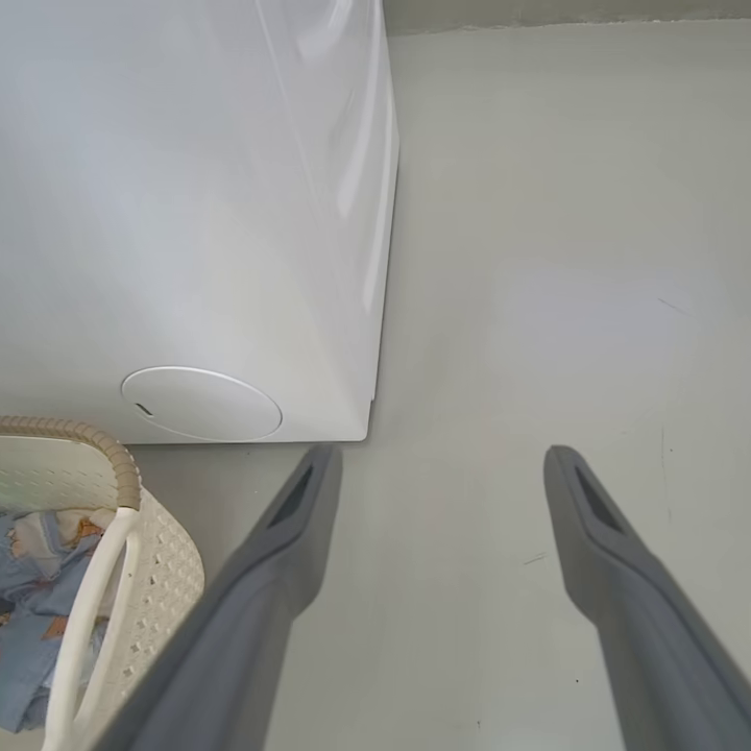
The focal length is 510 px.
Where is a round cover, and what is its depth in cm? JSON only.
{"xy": [200, 403], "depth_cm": 34.7}
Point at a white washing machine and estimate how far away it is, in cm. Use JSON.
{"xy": [73, 209], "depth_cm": 21.6}
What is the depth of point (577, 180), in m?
0.58
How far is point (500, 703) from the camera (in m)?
0.30
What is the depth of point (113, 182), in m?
0.20
